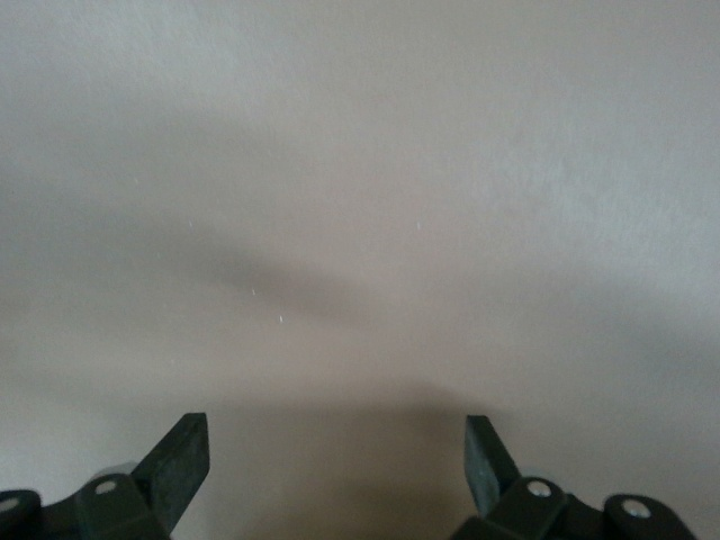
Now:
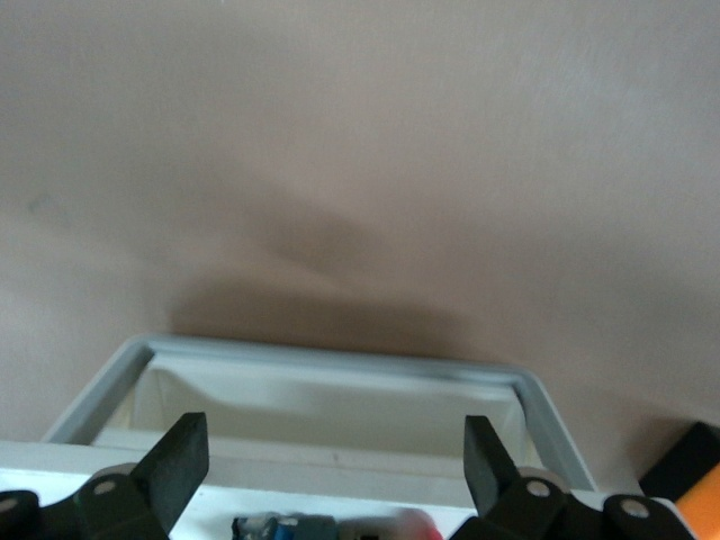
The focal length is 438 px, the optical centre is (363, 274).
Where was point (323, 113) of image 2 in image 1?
[362, 390]
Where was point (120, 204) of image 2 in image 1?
hidden
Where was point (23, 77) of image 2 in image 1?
[125, 381]
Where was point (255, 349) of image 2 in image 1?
out of view
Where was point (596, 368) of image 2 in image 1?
out of view
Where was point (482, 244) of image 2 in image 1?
hidden
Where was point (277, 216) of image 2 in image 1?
[327, 466]
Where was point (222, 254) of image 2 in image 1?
[281, 499]
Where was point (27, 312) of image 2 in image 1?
out of view
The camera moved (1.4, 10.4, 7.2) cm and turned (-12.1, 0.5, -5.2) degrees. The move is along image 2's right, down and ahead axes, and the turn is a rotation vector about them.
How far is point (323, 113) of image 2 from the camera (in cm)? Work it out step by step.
Match in image 1: (362, 390)
Lens distortion: small
Corrected for the turn = (362, 390) rotated by (12.1, -0.5, 5.2) degrees = (352, 294)
Parallax in y = 294 - 113 = 181 px
Pixels from centre = 294 - 274 = 20 px
Depth = (focal length * move down - pixels from centre * move ahead) / parallax = (438 * 10.4 - 20 * 7.2) / 181 = (4555.2 - 144) / 181 = 4411.2 / 181 = 24.4 cm
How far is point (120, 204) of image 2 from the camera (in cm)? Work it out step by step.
Match in image 1: hidden, so can't triangulate
Depth ~ 27.2 cm
